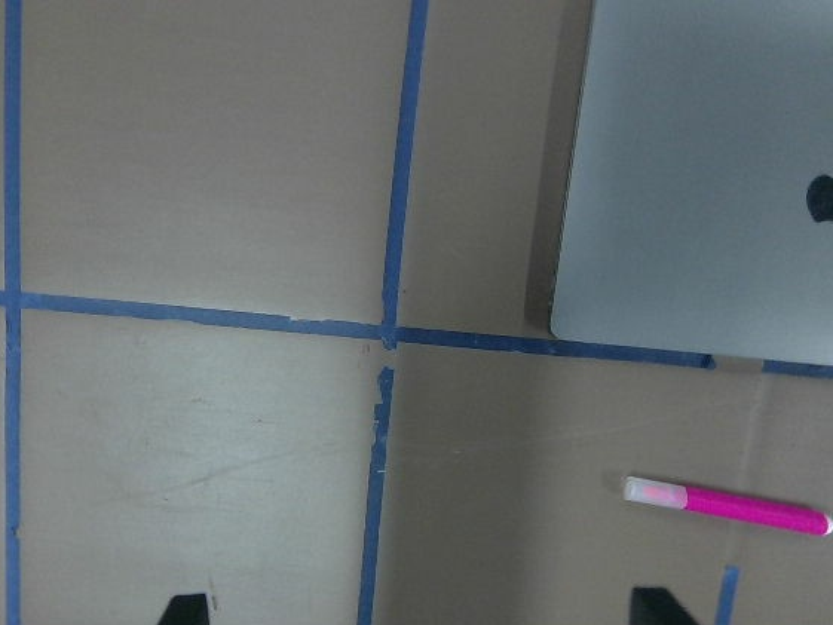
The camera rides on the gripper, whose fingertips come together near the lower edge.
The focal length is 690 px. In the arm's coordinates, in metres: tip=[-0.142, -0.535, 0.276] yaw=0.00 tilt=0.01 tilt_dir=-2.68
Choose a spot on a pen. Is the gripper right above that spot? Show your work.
Pen: pixel (716, 504)
Where the gripper would land: (389, 395)
Offset right in the image ≈ 0.207 m
Offset up in the image ≈ -0.072 m
Image right, in the arm's axes = (cos(yaw), sin(yaw)) = (cos(0.00), sin(0.00)) = (1.000, 0.000)
Image up, in the arm's axes = (-sin(yaw), cos(yaw)) = (0.000, 1.000)
Move = offset right * image right + offset up * image up = 0.207 * (1.000, 0.000) + (-0.072) * (0.000, 1.000) = (0.207, -0.072) m
Goal = tip + move = (-0.142, -0.535) + (0.207, -0.072) = (0.065, -0.607) m
Distance to move = sqrt(0.207^2 + (-0.072)^2) = 0.219 m
Lined up (within 0.02 m)? 0.219 >= 0.02, so no
